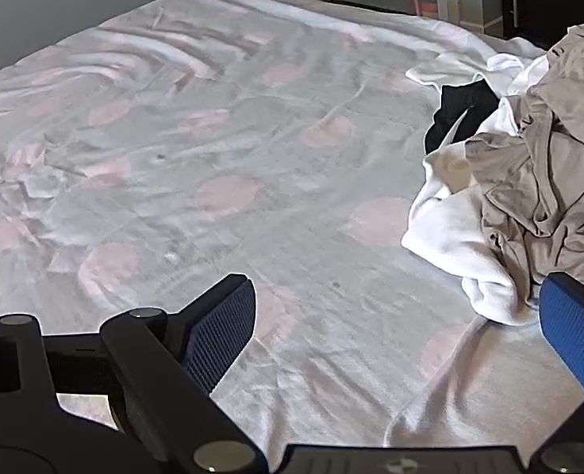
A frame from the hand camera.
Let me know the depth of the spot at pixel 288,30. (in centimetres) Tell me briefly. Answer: Along the camera's viewing axis, the spot at pixel 288,30 is 99.7 cm out.
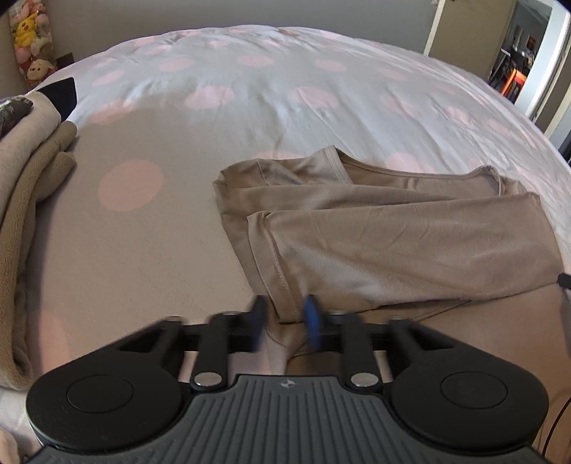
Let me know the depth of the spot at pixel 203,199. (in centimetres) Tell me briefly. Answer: Along the camera's viewing axis, the spot at pixel 203,199 is 22.1 cm out.
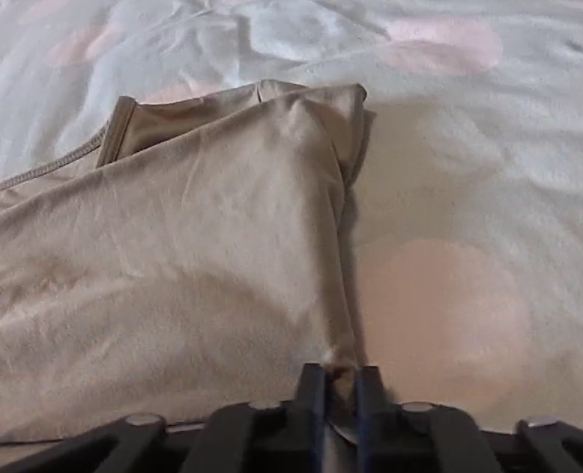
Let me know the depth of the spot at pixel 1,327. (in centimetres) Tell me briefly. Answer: Along the camera's viewing axis, the spot at pixel 1,327 is 20.6 cm out.
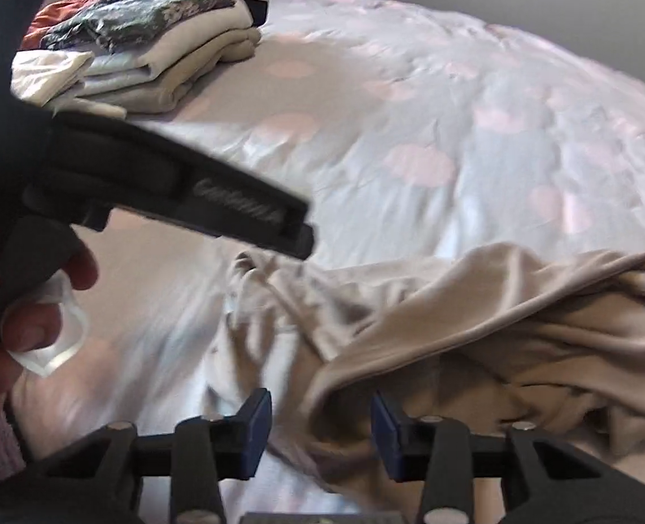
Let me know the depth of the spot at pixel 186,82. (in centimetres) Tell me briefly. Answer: Along the camera's viewing axis, the spot at pixel 186,82 is 51.4 cm out.
